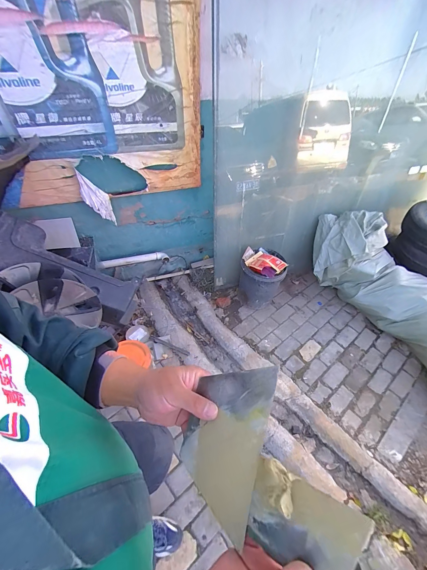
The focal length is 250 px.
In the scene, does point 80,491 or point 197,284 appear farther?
point 197,284

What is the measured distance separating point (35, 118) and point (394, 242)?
256.6cm

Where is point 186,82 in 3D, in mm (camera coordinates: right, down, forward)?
(-137, -1015, 1268)

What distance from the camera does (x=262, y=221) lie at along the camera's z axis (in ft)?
5.978

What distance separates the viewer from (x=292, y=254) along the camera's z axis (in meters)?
2.050

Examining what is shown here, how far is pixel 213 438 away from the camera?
309 mm

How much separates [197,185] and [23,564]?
5.801ft

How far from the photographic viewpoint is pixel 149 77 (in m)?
1.183

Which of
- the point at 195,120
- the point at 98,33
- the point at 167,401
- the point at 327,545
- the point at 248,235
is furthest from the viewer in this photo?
the point at 248,235

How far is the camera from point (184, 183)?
1.648 m

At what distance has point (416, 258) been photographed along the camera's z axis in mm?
1986

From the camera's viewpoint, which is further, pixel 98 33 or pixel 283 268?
pixel 283 268

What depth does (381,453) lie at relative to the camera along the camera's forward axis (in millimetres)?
1303

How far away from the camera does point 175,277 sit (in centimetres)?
202.5

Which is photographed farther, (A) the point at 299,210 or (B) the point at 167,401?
(A) the point at 299,210

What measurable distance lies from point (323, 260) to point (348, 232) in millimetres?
245

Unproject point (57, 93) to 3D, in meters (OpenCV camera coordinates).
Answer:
(-0.705, -0.861, 1.139)

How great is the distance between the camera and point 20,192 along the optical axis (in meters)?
1.361

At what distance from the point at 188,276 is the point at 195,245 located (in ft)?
0.837

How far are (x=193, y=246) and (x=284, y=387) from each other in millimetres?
1200

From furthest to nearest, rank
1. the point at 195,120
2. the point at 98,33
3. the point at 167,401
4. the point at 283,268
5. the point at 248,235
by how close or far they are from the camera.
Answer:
the point at 248,235, the point at 283,268, the point at 195,120, the point at 98,33, the point at 167,401

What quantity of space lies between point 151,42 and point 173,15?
0.133 m

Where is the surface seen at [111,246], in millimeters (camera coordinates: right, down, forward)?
(-732, -277, 1819)
